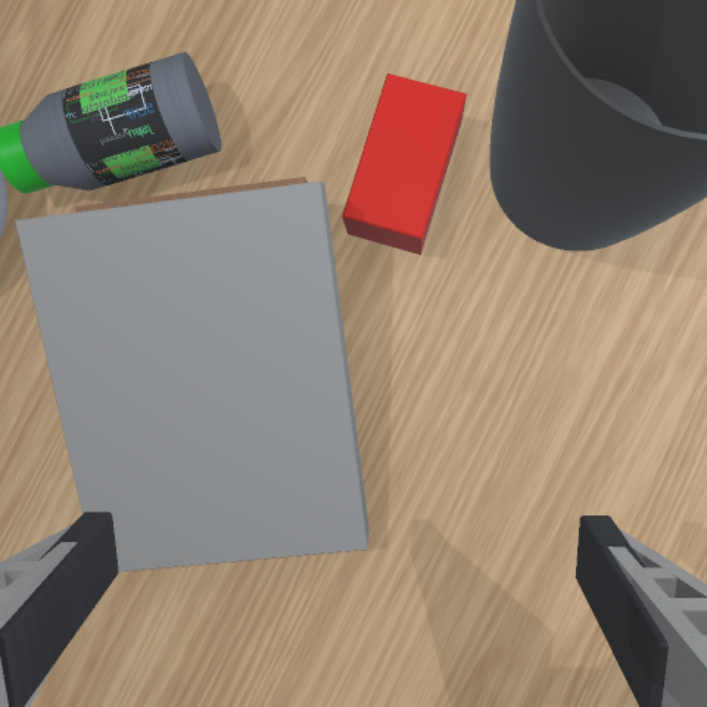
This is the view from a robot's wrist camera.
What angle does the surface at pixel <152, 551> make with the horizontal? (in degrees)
17
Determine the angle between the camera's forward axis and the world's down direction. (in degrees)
7
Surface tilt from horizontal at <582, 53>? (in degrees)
84
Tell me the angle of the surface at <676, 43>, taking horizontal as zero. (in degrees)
86
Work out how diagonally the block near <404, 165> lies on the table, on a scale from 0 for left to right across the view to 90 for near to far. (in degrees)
73
